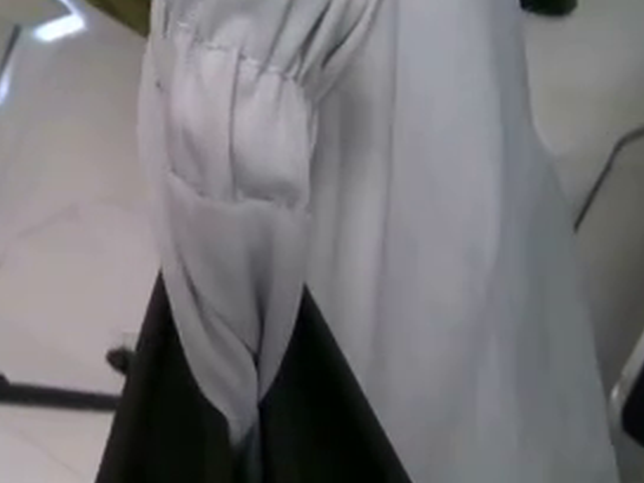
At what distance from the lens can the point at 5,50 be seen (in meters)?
1.480

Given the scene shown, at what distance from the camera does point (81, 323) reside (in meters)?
1.285

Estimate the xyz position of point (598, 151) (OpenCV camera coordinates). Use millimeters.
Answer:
(337, -110, 1068)

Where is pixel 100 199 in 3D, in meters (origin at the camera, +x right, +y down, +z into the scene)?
(-0.396, -0.077, 1.338)

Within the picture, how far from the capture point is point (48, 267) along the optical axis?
1.338 meters

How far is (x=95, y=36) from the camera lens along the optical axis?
4.707ft

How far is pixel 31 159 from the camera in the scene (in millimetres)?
1415

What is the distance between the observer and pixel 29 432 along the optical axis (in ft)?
4.127

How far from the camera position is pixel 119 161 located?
134.7 cm

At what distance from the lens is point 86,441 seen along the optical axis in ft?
4.005

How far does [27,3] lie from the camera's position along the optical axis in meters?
1.428

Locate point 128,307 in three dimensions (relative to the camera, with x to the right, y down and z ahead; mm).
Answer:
(-326, 112, 1264)
